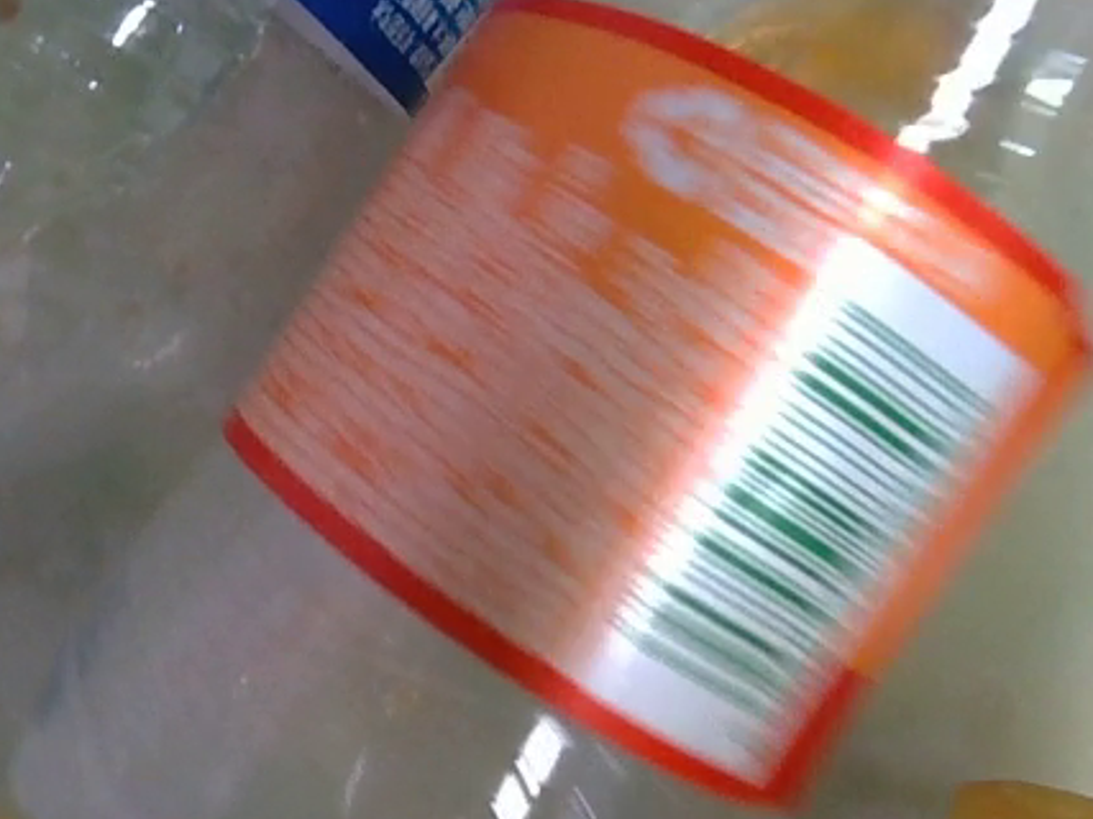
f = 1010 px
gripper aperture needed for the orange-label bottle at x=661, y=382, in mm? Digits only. 48
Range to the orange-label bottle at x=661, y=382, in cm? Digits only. 6.2
